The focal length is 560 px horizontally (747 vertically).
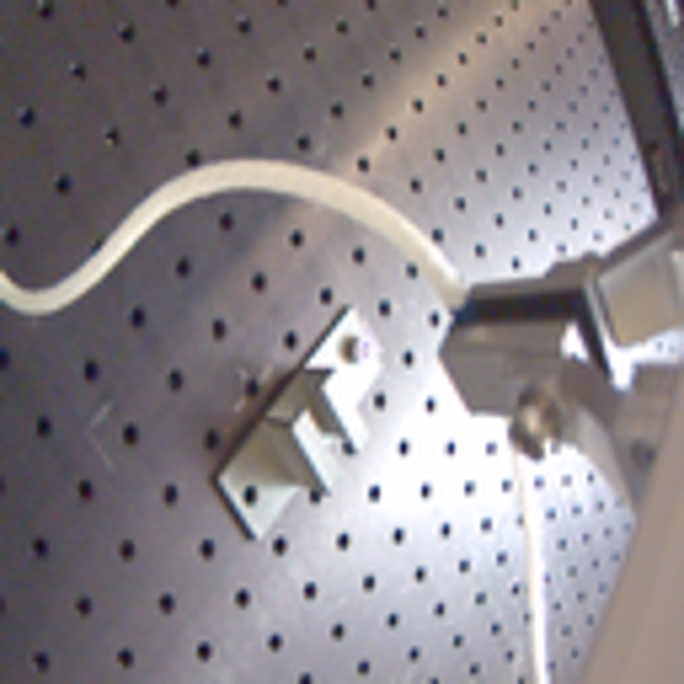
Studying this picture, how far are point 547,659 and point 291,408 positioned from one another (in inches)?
9.79

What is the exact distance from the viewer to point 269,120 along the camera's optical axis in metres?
0.233

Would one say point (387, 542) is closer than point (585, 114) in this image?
Yes

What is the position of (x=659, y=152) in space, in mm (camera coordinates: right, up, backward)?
(328, 153, -515)

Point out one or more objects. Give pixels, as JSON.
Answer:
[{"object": "cable", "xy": [243, 173]}]

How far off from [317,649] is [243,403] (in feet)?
0.306

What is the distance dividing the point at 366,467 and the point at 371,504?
14mm

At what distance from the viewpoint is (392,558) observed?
26.8 centimetres

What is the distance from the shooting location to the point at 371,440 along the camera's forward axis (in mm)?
261

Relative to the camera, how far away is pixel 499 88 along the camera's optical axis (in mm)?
329

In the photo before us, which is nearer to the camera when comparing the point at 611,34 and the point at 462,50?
the point at 462,50

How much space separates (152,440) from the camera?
0.201 m

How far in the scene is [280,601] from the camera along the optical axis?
232 millimetres

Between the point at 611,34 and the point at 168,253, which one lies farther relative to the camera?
the point at 611,34

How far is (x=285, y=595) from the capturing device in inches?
9.18

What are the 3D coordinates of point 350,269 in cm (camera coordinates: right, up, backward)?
(0.1, 2.6, -25.6)

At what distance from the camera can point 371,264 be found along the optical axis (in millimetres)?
263

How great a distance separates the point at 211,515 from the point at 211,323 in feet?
0.187
